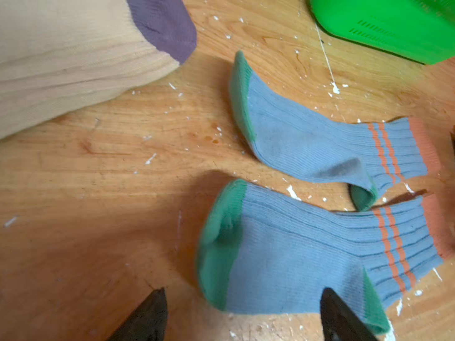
Q: Please find the distance between the blue ribbed sock located at (368, 156) and the gripper's fingertips. (in inches) Digits only.
A: 7.8
Q: The green basket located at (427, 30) closer than 10 inches to the fingertips? (Y/N)
A: N.
